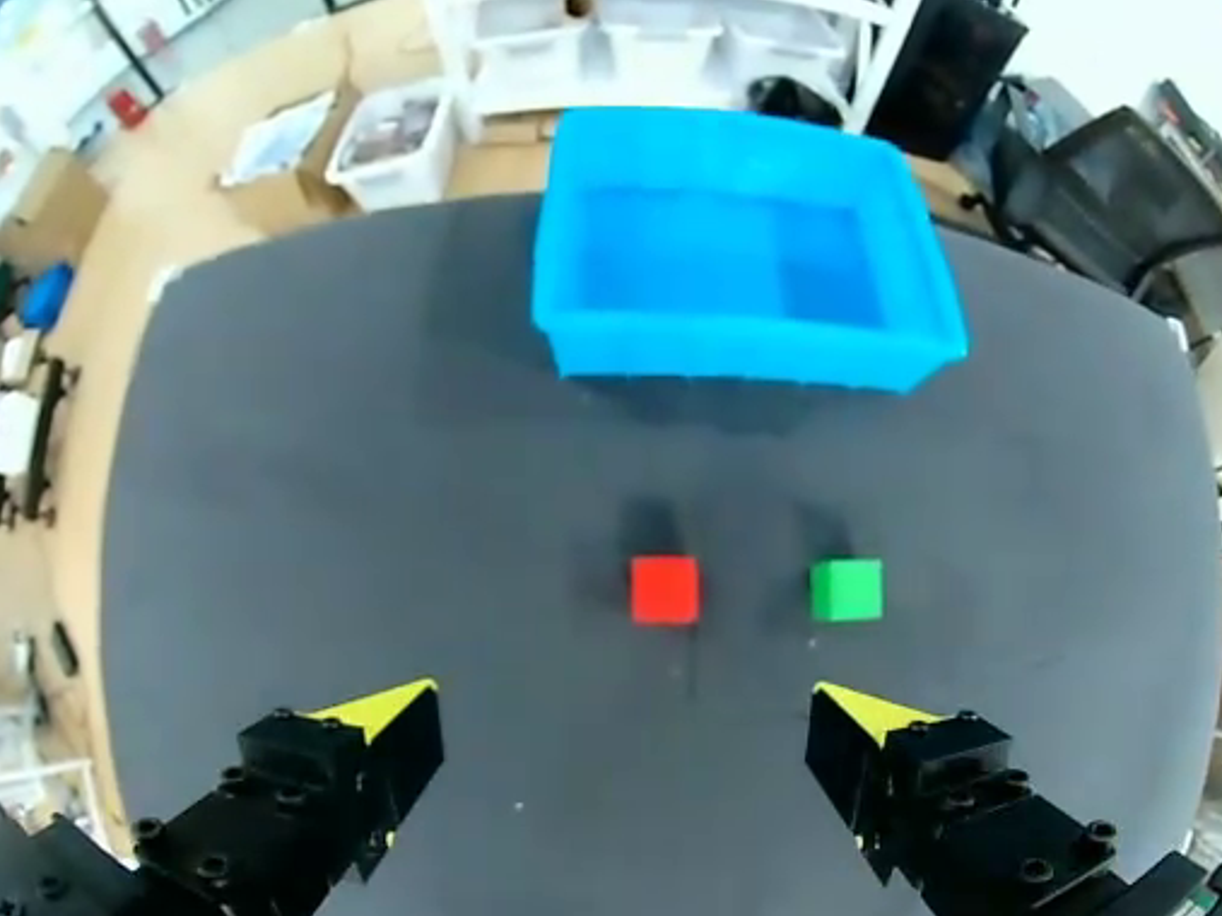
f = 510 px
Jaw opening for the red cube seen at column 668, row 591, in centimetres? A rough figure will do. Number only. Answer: 3
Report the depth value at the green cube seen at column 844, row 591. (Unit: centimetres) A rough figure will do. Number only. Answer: 24
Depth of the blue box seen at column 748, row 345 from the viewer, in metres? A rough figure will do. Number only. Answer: 0.24
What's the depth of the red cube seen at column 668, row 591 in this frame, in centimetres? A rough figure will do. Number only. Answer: 24
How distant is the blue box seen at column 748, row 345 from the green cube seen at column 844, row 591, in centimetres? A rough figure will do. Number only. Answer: 13
